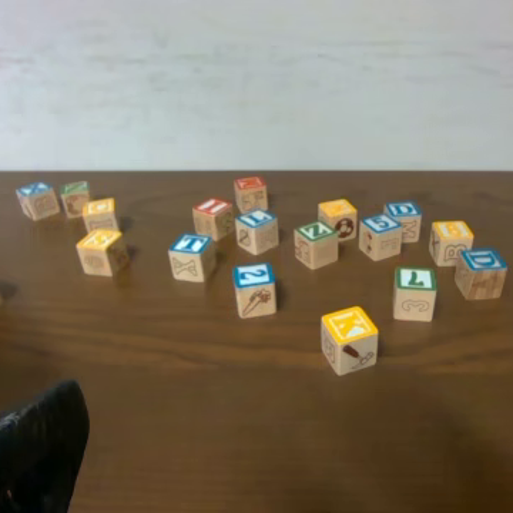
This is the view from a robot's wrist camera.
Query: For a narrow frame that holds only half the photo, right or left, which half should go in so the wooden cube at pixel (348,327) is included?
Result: right
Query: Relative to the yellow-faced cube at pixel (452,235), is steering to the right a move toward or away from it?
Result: toward
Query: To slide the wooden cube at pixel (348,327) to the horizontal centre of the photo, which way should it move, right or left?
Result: left
